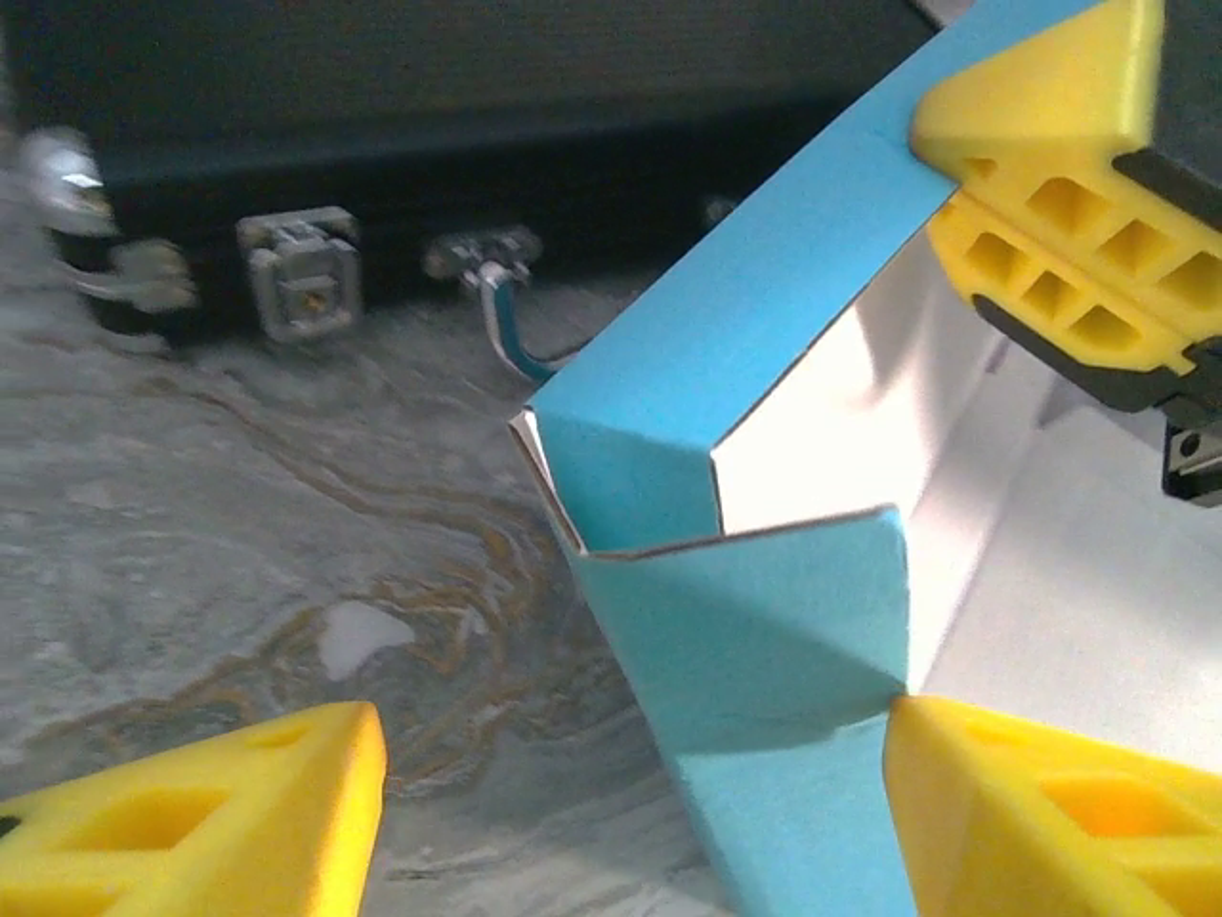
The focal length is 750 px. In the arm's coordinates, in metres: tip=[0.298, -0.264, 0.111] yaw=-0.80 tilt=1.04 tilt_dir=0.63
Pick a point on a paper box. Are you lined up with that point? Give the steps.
Paper box: pixel (783, 545)
Spot straight below the gripper: (533, 835)
Error right in the image ≈ 0.010 m
Error up in the image ≈ 0.015 m
Image right, in the arm's axes = (cos(yaw), sin(yaw)) = (cos(-0.80), sin(-0.80)) = (0.697, -0.717)
Image up, in the arm's axes = (-sin(yaw), cos(yaw)) = (0.717, 0.697)
Move = error right × image right + error up × image up = 0.010 × (0.697, -0.717) + 0.015 × (0.717, 0.697) = (0.018, 0.003) m
New position = tip + move = (0.298, -0.264) + (0.018, 0.003) = (0.316, -0.261) m
Length of the move = √(0.018² + 0.003²) = 0.018 m
Lined up (within 0.02 m)? 0.018 < 0.02, so yes
